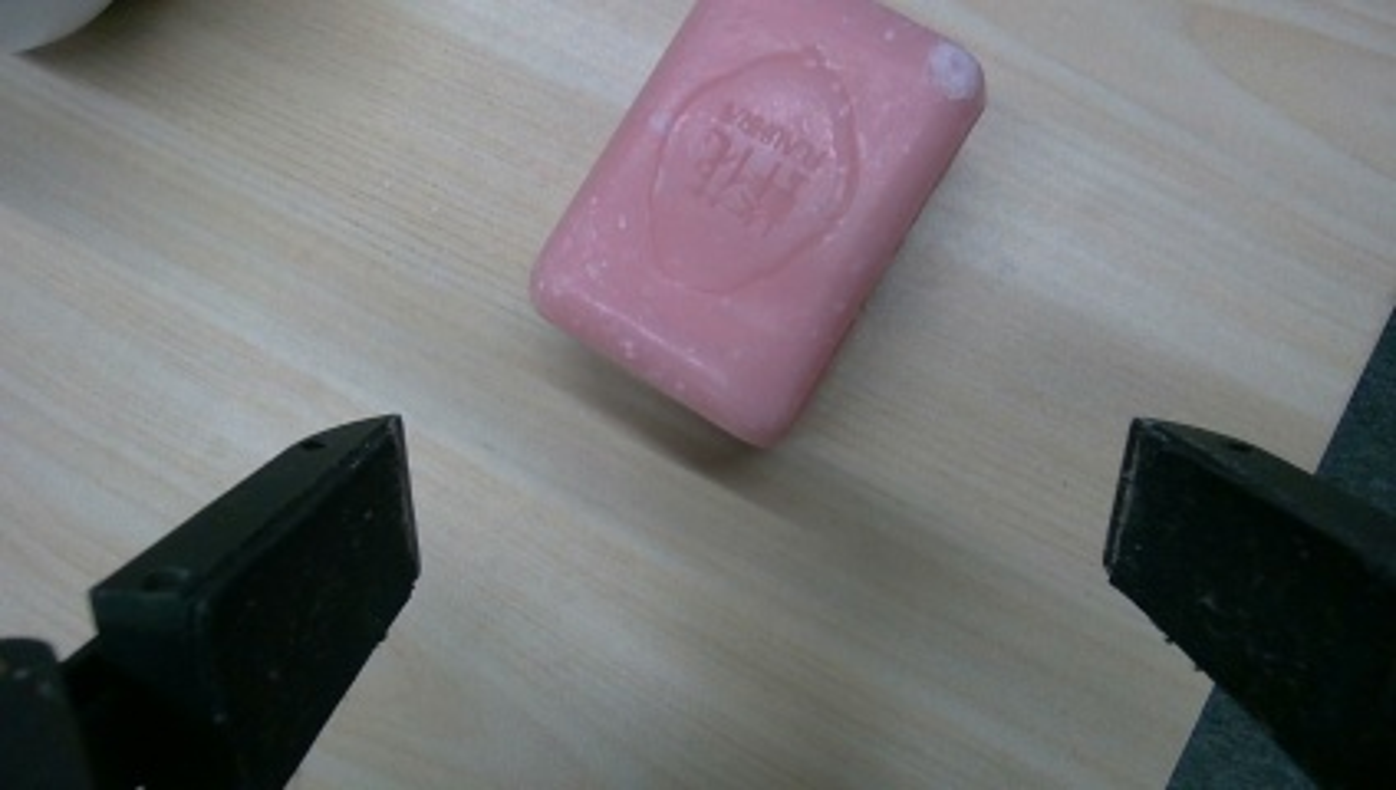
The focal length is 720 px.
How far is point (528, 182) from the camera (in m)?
0.15
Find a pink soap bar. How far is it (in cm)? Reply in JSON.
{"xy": [729, 235], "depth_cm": 11.8}
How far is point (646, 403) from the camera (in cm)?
14.7
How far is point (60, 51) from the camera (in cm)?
16.7
